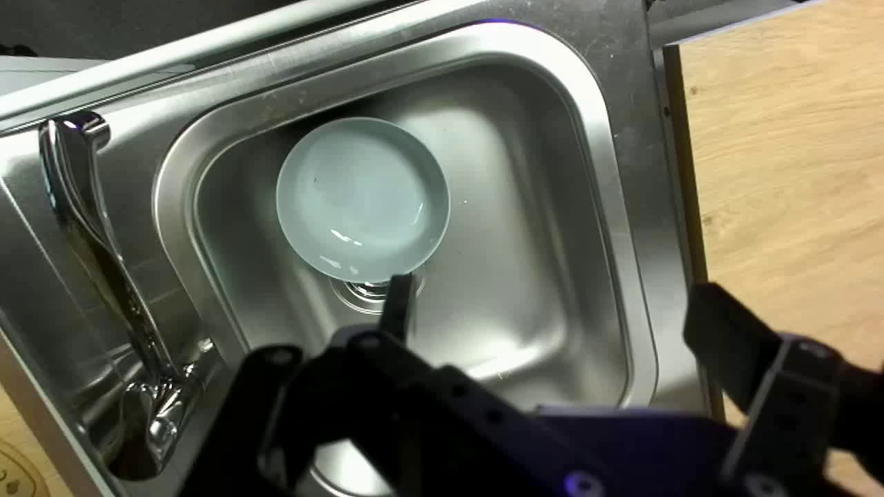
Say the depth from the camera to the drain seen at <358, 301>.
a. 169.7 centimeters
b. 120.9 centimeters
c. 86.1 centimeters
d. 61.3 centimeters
d
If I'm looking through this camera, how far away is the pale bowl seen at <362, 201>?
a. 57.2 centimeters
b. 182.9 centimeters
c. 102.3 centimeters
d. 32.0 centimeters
a
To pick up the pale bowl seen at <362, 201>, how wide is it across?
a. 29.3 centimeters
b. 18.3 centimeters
b
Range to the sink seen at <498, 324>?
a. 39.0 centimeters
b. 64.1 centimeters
b
